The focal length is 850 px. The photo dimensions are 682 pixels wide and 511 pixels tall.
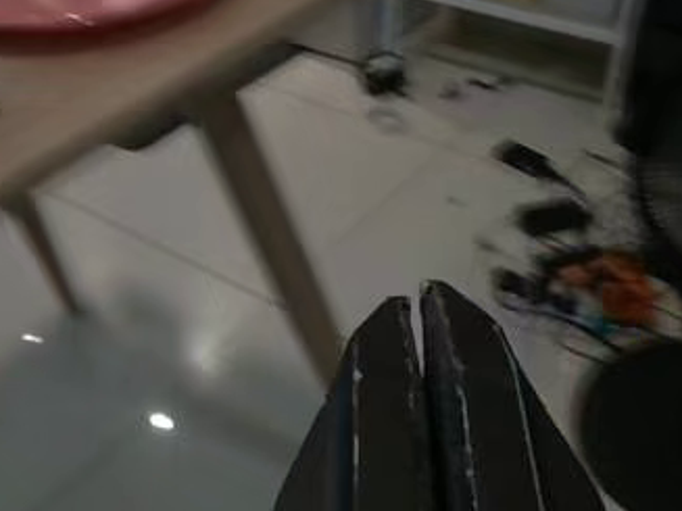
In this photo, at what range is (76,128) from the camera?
39.8 centimetres

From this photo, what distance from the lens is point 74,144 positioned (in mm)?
390

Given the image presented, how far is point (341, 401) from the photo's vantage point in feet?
0.288

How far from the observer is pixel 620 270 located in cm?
123.8

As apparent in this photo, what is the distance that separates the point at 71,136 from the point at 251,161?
0.288 metres

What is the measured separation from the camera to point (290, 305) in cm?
77.3

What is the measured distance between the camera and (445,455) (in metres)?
0.079

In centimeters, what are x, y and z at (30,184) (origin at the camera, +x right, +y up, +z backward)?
(-13.8, 3.2, -37.5)

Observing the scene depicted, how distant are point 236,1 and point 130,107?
0.411 ft

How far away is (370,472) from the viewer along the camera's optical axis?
0.076 meters

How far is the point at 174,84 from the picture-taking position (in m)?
0.428

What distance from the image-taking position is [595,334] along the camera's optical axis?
3.893 feet

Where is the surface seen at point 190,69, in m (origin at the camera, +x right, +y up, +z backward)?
(-0.078, 0.097, -0.437)

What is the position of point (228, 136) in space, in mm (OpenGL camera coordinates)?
(-87, 92, -654)
